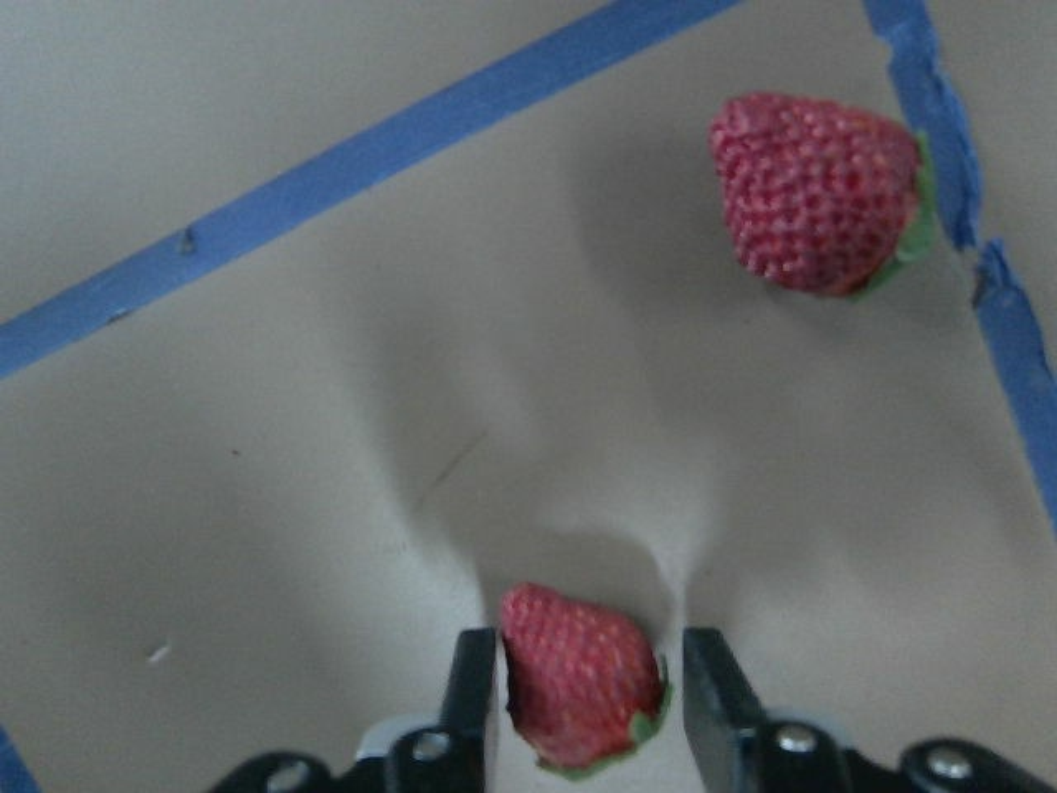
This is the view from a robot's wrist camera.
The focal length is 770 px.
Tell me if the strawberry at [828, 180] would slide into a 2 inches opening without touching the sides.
yep
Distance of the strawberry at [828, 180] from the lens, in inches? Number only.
4.5
